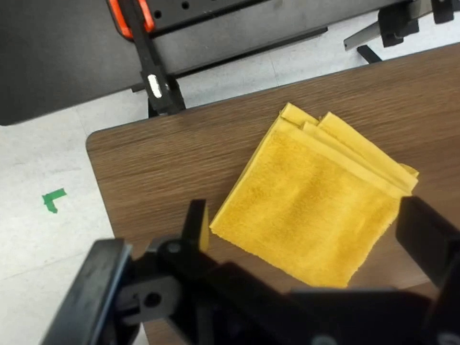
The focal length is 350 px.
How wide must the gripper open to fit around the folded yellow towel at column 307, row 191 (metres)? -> The folded yellow towel at column 307, row 191 is approximately 0.187 m in width.
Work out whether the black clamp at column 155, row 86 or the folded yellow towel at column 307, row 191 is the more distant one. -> Between the black clamp at column 155, row 86 and the folded yellow towel at column 307, row 191, the object deeper in the scene is the folded yellow towel.
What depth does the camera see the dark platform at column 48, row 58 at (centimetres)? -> The dark platform at column 48, row 58 lies at roughly 32.5 cm from the camera.
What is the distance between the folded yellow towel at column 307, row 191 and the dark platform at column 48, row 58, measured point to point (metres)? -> The 3D distance between the folded yellow towel at column 307, row 191 and the dark platform at column 48, row 58 comes to 0.302 m.
